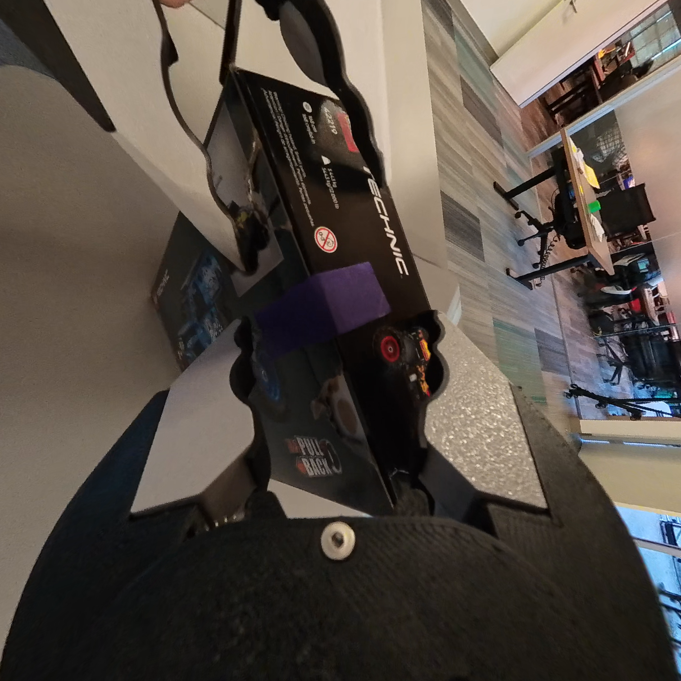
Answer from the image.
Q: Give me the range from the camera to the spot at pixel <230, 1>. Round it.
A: 50 centimetres
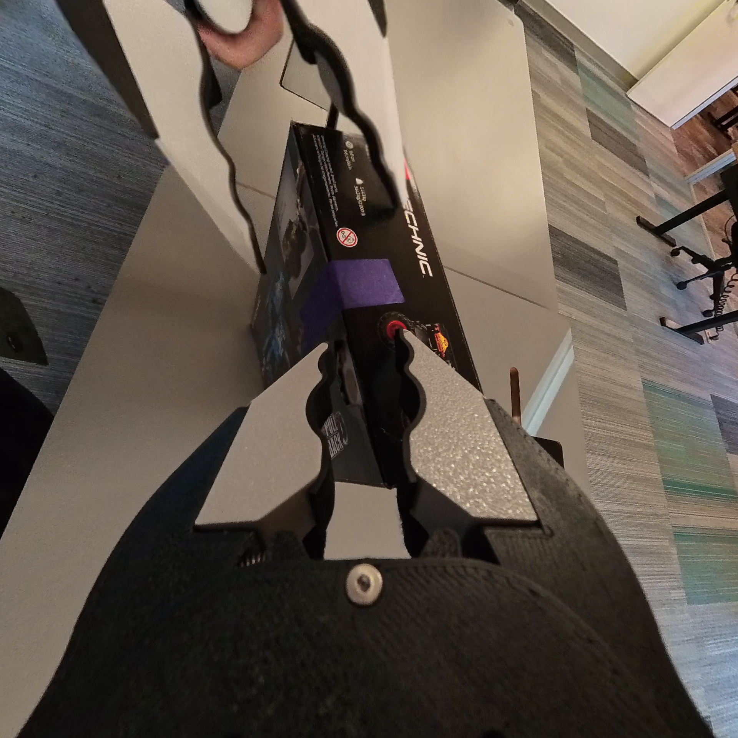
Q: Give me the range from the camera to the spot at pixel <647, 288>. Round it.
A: 250 centimetres
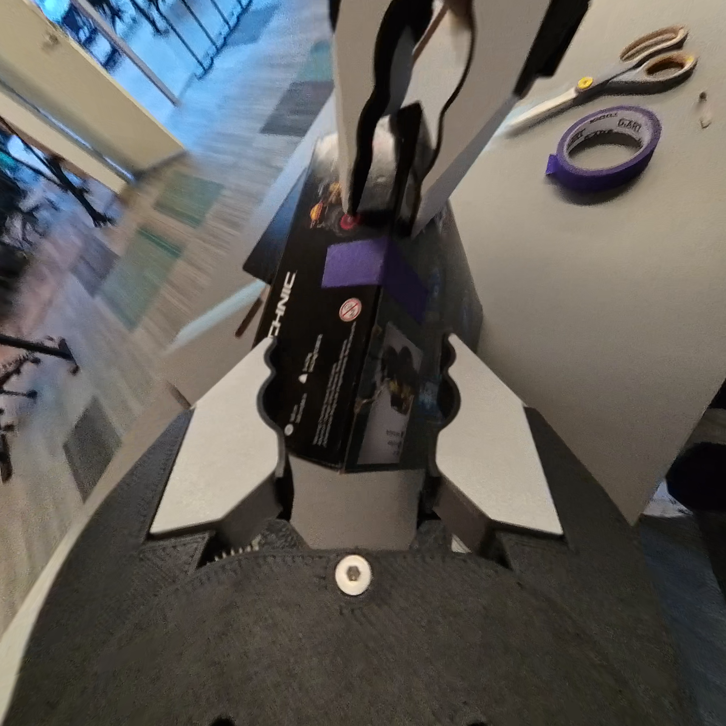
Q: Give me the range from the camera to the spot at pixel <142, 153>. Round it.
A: 283 centimetres
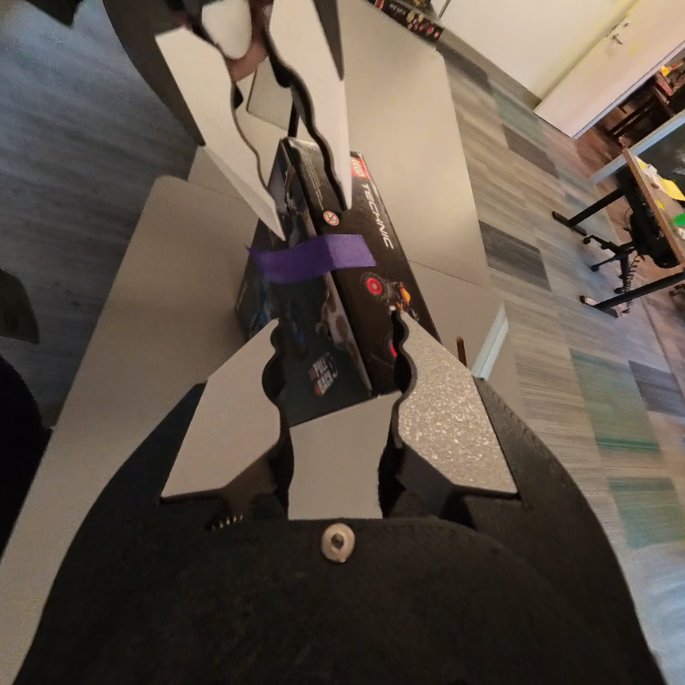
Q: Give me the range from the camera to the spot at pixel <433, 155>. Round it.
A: 91 centimetres
